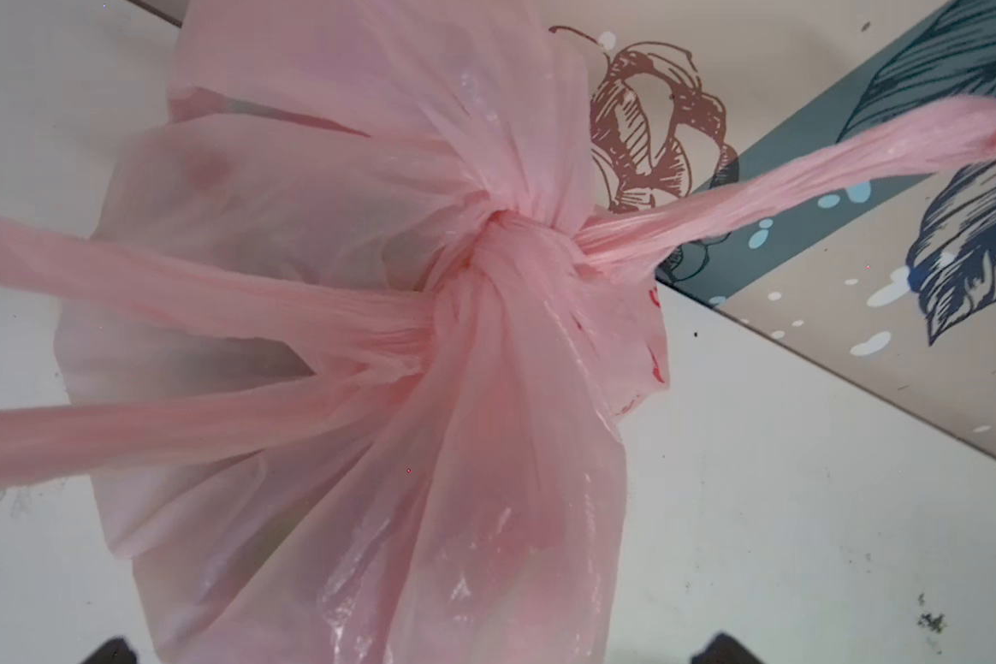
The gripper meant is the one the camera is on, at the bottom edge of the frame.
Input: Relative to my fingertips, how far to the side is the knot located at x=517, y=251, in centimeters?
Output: Right 2.7 cm
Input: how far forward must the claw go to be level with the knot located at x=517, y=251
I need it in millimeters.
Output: Approximately 85 mm
